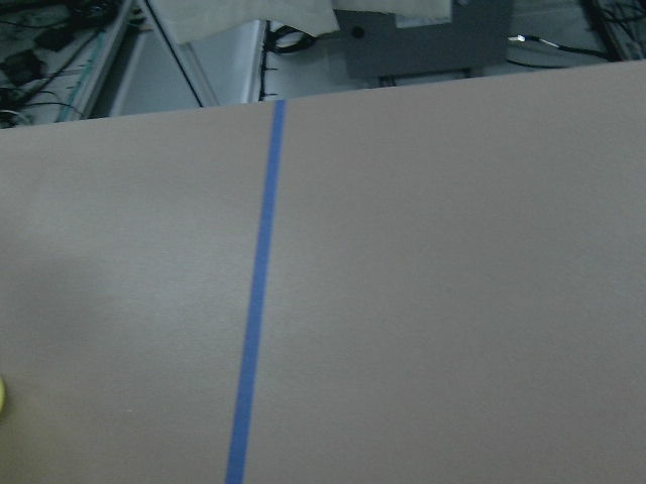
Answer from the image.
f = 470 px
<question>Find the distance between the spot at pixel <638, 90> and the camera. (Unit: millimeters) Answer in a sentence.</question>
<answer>Seen from the camera, the spot at pixel <638, 90> lies at a depth of 367 millimeters.</answer>
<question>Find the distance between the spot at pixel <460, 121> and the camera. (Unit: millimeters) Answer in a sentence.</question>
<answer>Seen from the camera, the spot at pixel <460, 121> lies at a depth of 385 millimeters.</answer>
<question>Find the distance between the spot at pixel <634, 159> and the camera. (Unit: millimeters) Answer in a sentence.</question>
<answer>Seen from the camera, the spot at pixel <634, 159> lies at a depth of 330 millimeters.</answer>
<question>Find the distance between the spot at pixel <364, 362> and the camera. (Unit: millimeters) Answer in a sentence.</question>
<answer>Seen from the camera, the spot at pixel <364, 362> lies at a depth of 284 millimeters.</answer>
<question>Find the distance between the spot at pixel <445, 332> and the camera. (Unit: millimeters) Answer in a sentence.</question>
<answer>Seen from the camera, the spot at pixel <445, 332> lies at a depth of 284 millimeters.</answer>
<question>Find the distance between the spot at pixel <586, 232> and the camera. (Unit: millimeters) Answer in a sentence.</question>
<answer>Seen from the camera, the spot at pixel <586, 232> lies at a depth of 304 millimeters.</answer>
